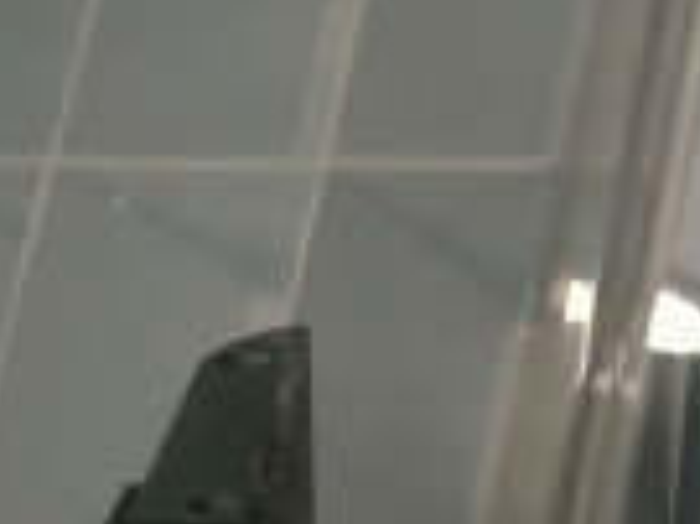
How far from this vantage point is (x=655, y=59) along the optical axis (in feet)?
0.340

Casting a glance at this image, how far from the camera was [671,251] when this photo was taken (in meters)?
0.100

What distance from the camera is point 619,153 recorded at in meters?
0.103

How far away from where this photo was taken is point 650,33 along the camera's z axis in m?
0.105
